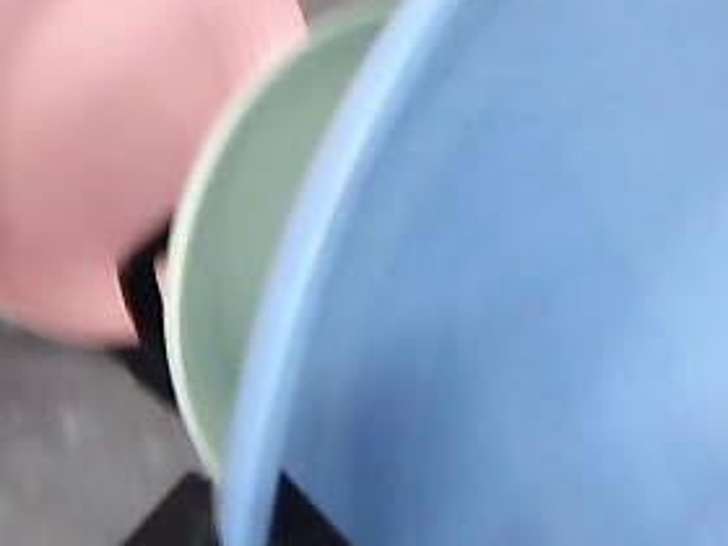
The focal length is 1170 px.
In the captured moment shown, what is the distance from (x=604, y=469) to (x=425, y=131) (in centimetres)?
6.0

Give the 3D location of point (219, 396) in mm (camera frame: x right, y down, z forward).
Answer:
(-47, 41, 384)

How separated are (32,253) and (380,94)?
0.40 meters

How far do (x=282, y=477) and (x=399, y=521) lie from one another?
3.1 cm

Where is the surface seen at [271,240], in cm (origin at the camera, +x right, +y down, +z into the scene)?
(-3.2, -1.1, 40.9)

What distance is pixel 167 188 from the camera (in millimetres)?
485

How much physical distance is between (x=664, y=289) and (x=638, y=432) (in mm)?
20

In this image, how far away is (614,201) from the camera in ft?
0.51

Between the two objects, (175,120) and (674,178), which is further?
(175,120)

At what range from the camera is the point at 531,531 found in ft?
0.52

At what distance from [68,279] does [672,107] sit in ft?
1.16

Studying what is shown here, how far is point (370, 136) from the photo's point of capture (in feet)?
0.32

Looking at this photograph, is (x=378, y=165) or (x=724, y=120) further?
(x=724, y=120)

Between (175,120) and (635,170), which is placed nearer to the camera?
(635,170)

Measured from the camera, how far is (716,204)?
0.546 feet

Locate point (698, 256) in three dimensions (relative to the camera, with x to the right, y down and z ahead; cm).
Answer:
(4.5, -0.2, 16.7)

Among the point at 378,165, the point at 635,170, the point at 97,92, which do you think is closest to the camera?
the point at 378,165

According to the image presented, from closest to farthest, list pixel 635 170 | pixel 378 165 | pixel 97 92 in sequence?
pixel 378 165
pixel 635 170
pixel 97 92

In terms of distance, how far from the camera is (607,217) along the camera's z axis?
0.15m

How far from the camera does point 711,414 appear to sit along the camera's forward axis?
174 mm

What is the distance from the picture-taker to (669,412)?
6.67 inches

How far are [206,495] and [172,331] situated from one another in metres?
0.25

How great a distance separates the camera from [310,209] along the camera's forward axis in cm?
9.7
